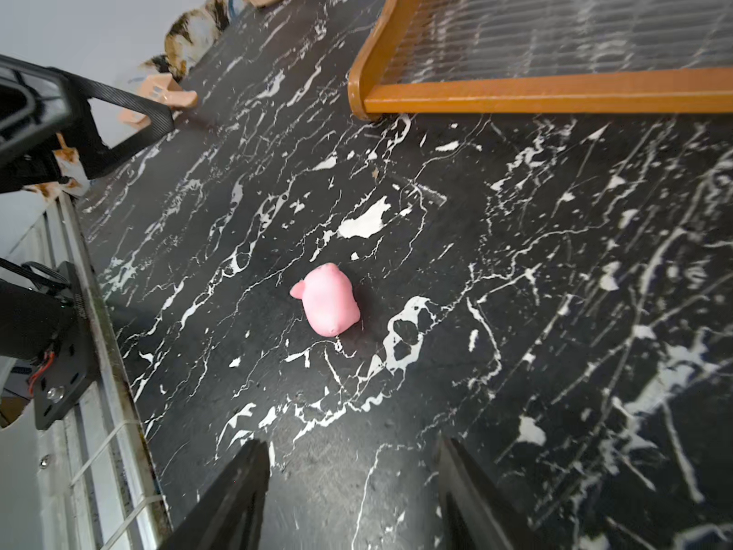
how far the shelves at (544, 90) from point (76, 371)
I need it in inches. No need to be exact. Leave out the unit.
16
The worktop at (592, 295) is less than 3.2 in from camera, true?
No.
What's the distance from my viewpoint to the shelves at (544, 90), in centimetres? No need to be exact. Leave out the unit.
18
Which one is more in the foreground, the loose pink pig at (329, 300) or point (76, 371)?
loose pink pig at (329, 300)
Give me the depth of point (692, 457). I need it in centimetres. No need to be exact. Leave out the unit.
12
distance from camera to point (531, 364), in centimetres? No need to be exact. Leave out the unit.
15
